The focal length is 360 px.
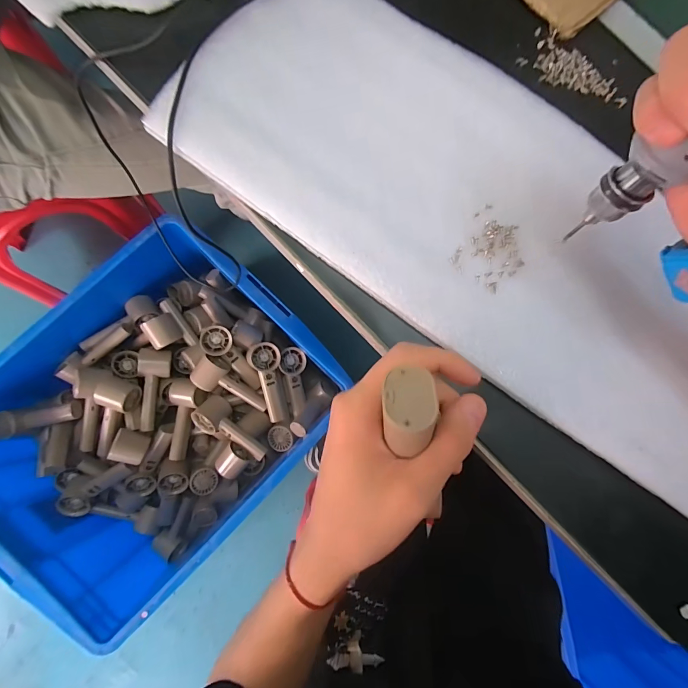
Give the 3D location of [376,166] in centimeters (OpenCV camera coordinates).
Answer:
(2.3, -12.3, 24.9)

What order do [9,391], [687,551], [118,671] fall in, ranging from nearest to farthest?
[687,551] → [9,391] → [118,671]

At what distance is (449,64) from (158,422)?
2.377ft

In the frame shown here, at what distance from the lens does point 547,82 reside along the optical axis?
278 millimetres

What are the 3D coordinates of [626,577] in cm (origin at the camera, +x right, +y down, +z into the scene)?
(18.8, 15.5, 23.8)

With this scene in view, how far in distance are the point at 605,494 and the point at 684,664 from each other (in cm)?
103.3

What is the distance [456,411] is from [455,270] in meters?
0.11

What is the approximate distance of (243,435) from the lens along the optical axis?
70.5 cm

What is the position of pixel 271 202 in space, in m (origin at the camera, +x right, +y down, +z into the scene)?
(-0.050, -0.098, 0.248)

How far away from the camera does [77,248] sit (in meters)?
0.99

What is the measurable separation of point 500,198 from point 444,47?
0.391ft

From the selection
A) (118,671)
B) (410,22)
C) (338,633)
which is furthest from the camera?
(118,671)

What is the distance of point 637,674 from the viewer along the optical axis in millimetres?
822

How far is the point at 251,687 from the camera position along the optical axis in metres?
0.25

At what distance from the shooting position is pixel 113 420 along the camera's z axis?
0.67m

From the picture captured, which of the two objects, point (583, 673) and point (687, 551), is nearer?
point (687, 551)

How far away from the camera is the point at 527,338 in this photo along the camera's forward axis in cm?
24.1

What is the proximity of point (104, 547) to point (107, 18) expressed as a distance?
81.8 centimetres

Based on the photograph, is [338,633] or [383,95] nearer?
[383,95]

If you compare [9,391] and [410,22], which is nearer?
[410,22]

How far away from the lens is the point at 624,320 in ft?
0.80

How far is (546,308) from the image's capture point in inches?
9.58

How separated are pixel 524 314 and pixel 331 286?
0.13m
